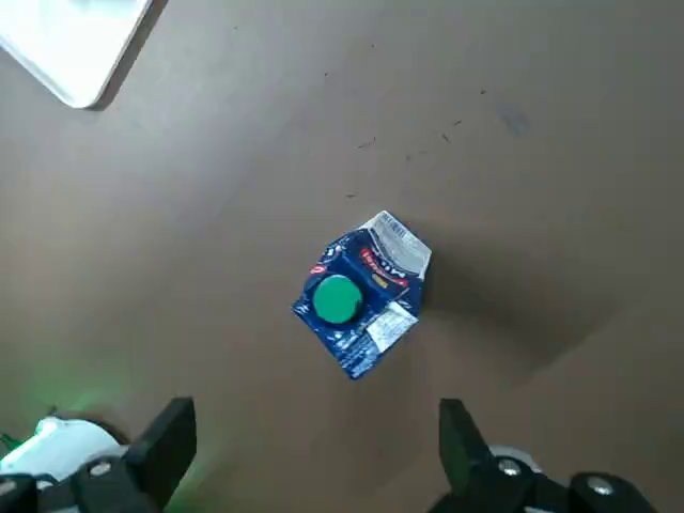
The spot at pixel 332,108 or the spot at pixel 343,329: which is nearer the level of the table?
the spot at pixel 332,108
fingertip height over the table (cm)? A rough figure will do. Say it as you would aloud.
thirty-two centimetres
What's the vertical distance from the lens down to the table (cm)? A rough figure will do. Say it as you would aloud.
forty-six centimetres
